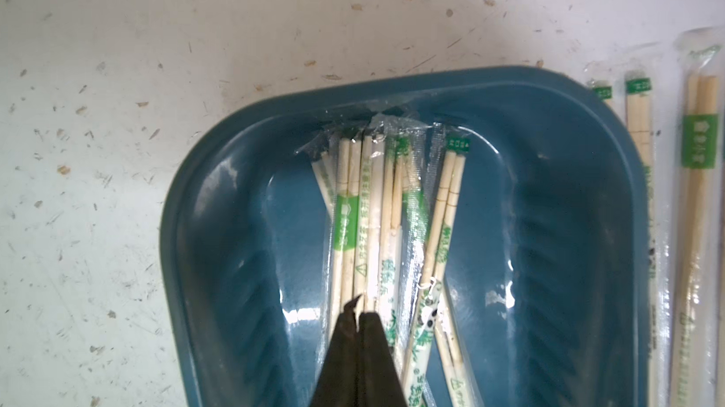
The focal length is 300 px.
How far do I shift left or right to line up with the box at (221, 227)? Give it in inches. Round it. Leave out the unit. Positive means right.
-2

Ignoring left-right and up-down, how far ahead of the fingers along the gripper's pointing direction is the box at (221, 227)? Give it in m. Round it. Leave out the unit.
0.03

